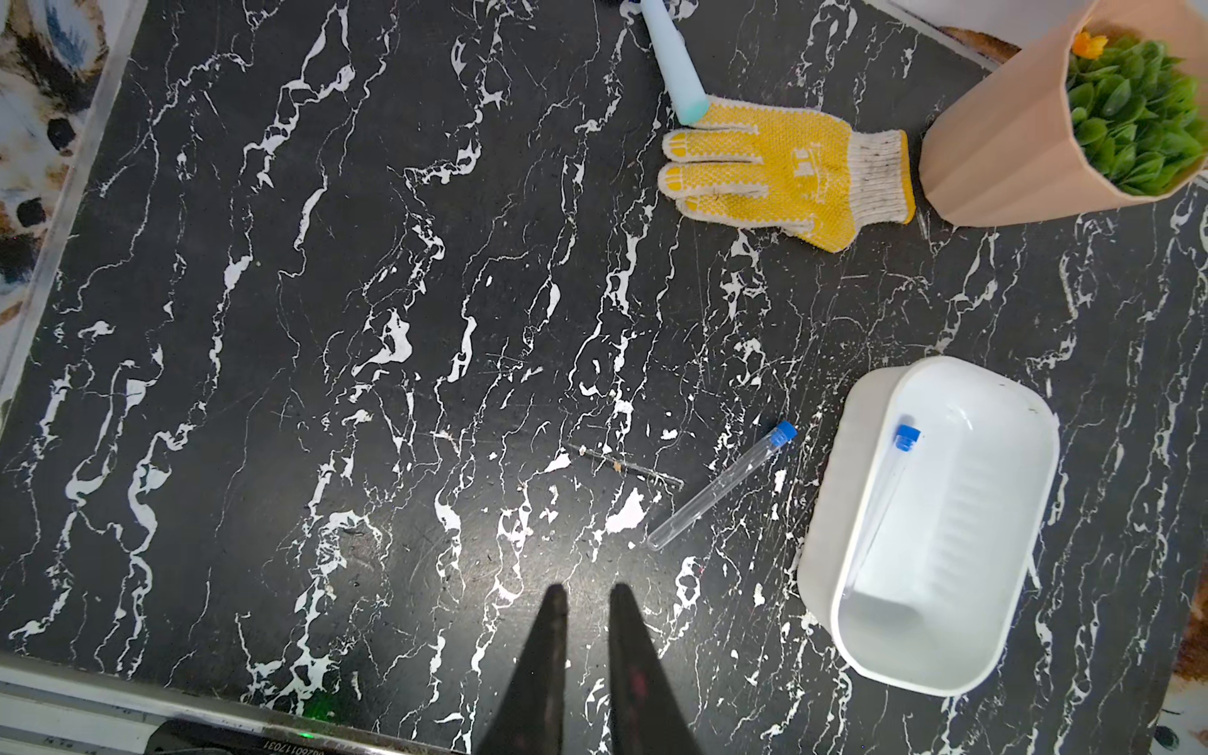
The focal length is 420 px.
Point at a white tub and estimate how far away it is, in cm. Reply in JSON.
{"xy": [820, 563], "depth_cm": 35.4}
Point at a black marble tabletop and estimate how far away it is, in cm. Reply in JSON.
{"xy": [328, 392], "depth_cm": 32.9}
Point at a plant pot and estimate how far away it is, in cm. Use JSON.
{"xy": [1000, 150], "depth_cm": 31.5}
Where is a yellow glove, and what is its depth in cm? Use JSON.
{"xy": [785, 164], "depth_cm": 36.5}
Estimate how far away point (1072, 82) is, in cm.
29.3
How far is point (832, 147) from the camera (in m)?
0.374
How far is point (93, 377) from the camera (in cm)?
30.6
